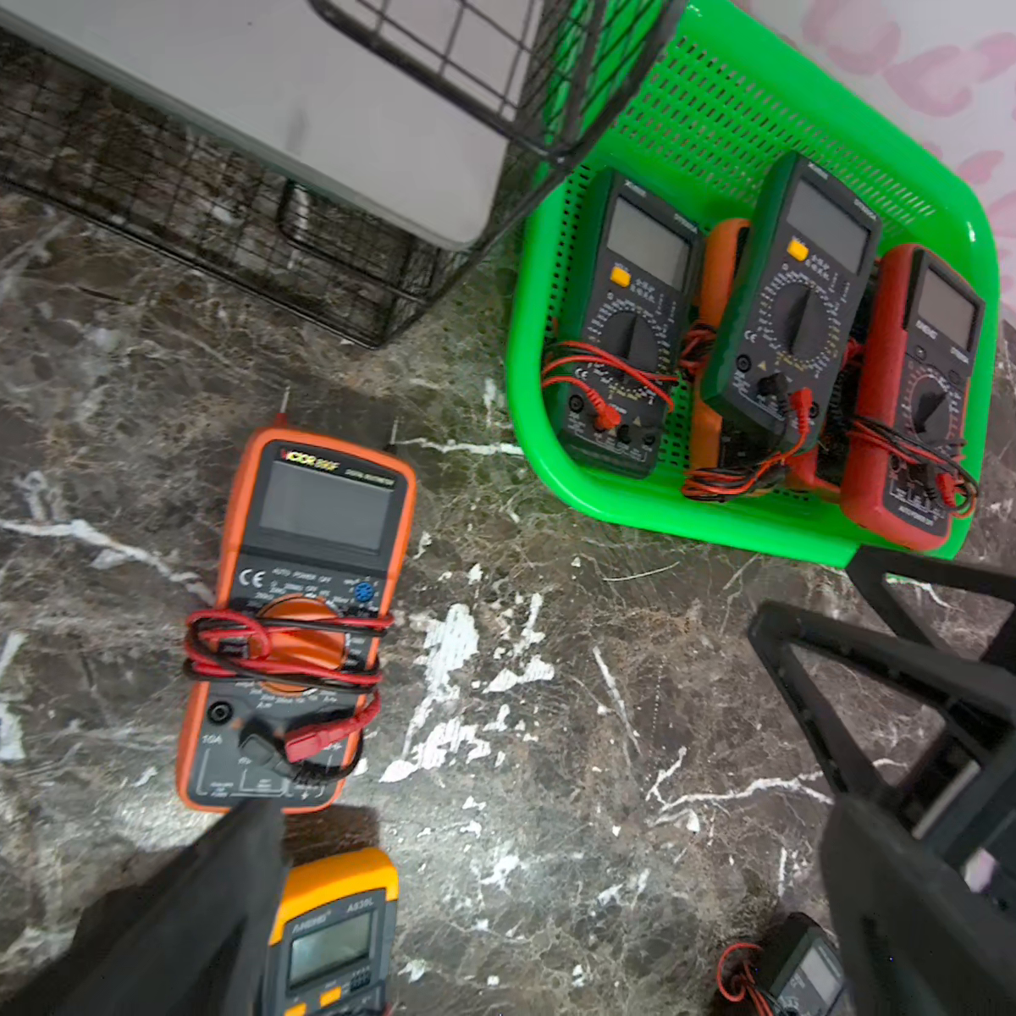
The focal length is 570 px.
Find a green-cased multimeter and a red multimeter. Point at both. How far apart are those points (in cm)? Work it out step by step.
Green-cased multimeter: pixel (817, 230), depth ≈ 36.3 cm
Red multimeter: pixel (902, 488), depth ≈ 37.2 cm
Offset in the image plane ≈ 16.6 cm
Depth offset = 37.2 − 36.3 = 0.9 cm
Distance = √(offset in the image plane² + depth offset²) = √(16.6² + 0.9²) = 16.6 cm
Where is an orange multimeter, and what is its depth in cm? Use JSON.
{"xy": [280, 665], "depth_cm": 25.5}
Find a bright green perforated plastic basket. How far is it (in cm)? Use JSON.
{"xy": [737, 100], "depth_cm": 32.7}
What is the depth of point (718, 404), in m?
0.34
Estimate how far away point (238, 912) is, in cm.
7.9
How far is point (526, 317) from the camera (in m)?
0.26
